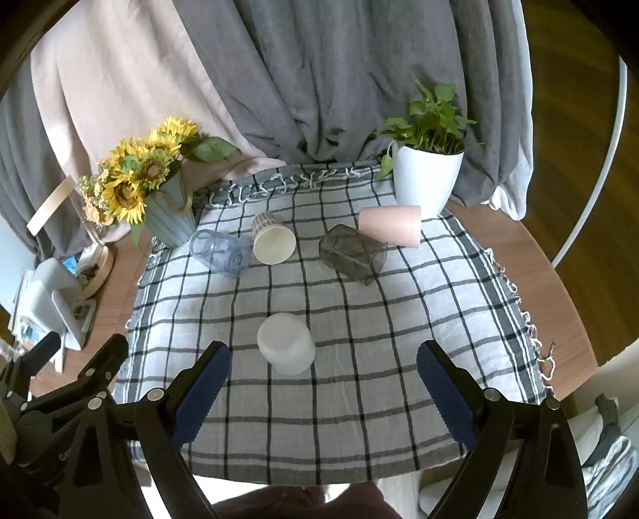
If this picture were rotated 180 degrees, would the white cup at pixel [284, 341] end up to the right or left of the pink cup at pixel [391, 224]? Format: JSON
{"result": "right"}
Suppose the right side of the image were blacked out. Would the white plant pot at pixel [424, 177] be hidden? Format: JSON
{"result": "yes"}
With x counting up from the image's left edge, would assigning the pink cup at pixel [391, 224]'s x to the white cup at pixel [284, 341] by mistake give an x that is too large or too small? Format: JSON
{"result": "too large"}
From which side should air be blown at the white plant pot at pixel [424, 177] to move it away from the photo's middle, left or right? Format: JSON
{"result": "left"}
